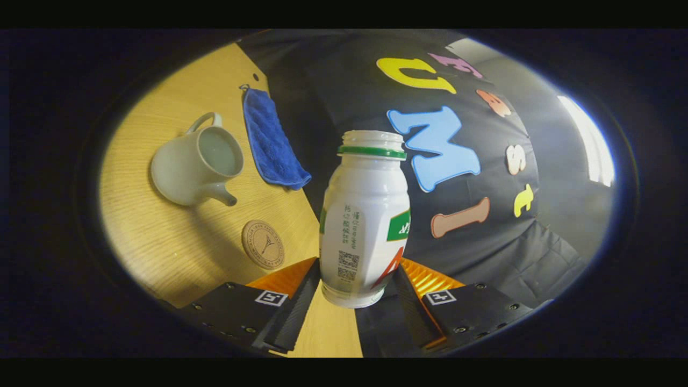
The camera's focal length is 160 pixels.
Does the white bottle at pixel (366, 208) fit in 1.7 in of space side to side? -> Nope
